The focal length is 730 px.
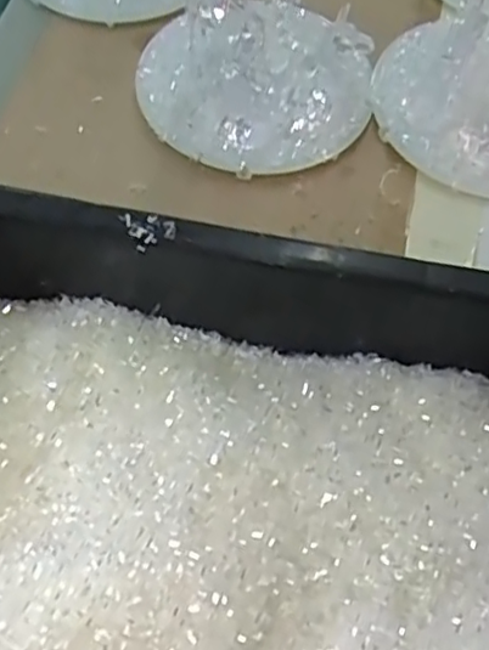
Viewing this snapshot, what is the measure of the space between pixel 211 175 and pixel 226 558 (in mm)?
201

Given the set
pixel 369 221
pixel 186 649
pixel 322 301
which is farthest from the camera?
pixel 369 221

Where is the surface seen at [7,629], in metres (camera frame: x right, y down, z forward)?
(-0.073, 0.094, 0.231)

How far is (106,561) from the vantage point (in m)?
0.24

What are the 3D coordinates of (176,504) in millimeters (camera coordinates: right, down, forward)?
(-24, 63, 258)

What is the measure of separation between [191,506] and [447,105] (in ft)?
0.80

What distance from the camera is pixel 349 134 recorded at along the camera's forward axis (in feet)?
1.28

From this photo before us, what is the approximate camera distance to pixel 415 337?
275mm

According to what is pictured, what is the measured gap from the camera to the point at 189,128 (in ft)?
1.26

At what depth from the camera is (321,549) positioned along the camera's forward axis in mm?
269

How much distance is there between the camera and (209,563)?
0.25 m

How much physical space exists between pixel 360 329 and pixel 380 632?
10.9 centimetres

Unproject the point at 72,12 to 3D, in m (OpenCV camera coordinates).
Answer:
(-0.102, -0.186, 0.433)

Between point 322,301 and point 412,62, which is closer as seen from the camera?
point 322,301

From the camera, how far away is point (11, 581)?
0.797 ft

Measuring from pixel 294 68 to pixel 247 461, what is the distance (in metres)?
0.23

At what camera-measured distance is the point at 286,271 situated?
25.2 centimetres

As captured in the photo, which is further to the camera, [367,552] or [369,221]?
[369,221]

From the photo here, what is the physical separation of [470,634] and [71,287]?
0.20 meters

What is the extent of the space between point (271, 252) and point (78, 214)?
70mm

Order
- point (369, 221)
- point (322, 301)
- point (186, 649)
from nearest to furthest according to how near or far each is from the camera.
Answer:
point (186, 649)
point (322, 301)
point (369, 221)

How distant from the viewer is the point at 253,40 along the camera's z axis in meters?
0.34
